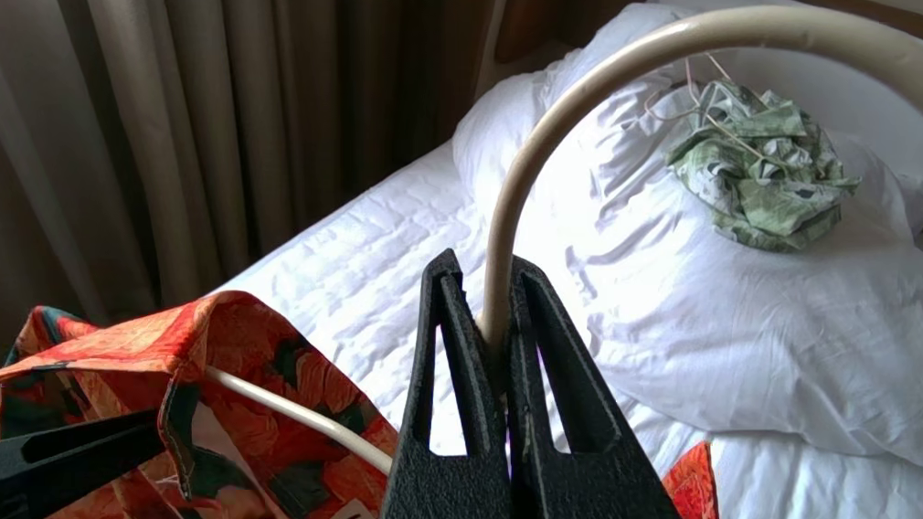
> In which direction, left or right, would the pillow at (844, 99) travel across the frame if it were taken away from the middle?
right
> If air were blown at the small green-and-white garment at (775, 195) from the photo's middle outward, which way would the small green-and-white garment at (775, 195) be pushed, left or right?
right
